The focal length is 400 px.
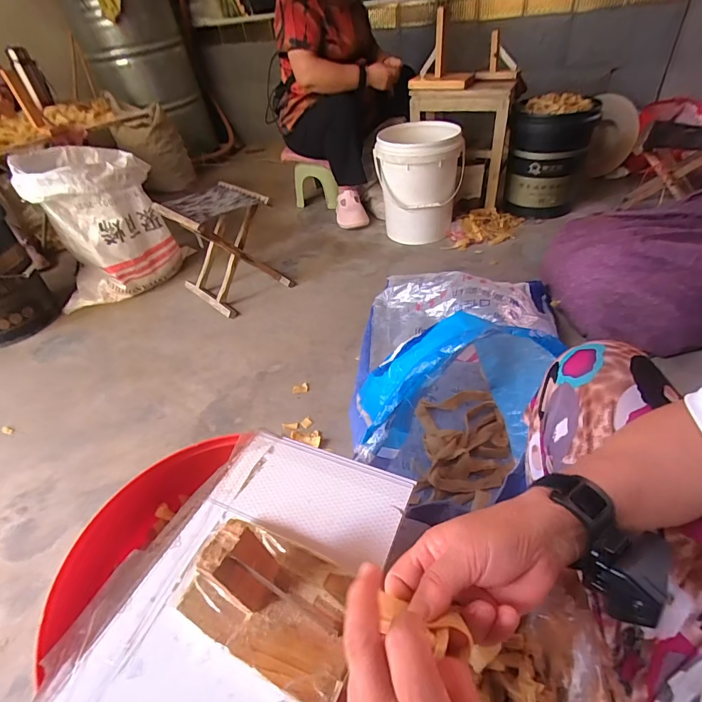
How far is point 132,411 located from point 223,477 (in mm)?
717

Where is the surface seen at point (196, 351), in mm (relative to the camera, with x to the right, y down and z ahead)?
(-445, 3, 1179)

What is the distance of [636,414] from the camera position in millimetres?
370

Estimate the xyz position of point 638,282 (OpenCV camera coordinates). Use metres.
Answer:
(0.693, -0.163, 0.957)

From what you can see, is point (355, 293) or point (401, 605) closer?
point (401, 605)

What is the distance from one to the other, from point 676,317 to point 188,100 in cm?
257.3

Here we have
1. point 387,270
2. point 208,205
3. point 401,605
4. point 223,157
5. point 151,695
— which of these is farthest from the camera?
point 223,157

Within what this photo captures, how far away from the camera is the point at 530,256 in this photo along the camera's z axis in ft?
4.343

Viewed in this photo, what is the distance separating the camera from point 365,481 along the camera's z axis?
1.309ft

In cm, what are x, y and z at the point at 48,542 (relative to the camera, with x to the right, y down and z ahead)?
(-58.0, 36.9, 77.6)

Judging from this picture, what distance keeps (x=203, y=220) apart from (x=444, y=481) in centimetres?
95.3

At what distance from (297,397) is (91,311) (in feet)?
2.910

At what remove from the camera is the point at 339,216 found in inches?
65.00

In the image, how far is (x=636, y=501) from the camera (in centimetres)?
28.3

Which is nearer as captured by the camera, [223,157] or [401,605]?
[401,605]

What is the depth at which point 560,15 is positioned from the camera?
1.869m

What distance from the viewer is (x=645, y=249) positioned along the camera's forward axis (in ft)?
3.177

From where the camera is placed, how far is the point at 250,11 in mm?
2160

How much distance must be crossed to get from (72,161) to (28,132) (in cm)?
14.4

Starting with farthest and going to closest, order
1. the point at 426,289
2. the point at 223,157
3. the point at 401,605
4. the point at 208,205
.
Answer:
the point at 223,157 > the point at 208,205 > the point at 426,289 > the point at 401,605

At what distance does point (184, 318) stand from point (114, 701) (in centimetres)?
116.7

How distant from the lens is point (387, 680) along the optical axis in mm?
189

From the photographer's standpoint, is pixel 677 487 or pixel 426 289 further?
pixel 426 289
